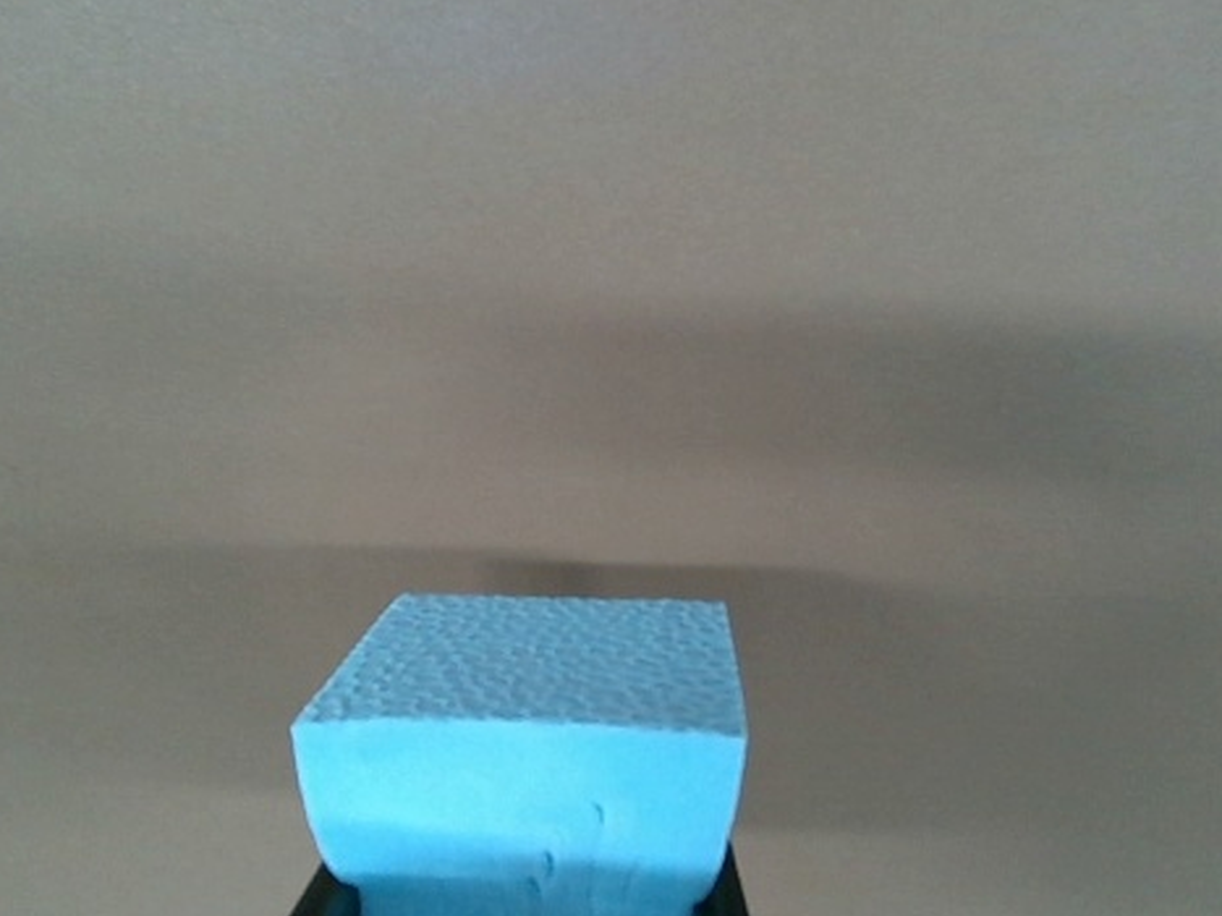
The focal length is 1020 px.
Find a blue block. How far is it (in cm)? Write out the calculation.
Location: (522, 765)
Opposite edges: (327, 858), (717, 868)
Size in the image = √((717 - 327)² + (868 - 858)²) = 390 px
True size ≈ 5.3 cm
Distance = focal length · true size / size in the image = 1020 · 5.3 / 390 = 13.9 cm
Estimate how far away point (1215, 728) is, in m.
0.239
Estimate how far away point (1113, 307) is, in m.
0.206
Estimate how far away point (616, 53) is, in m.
0.193
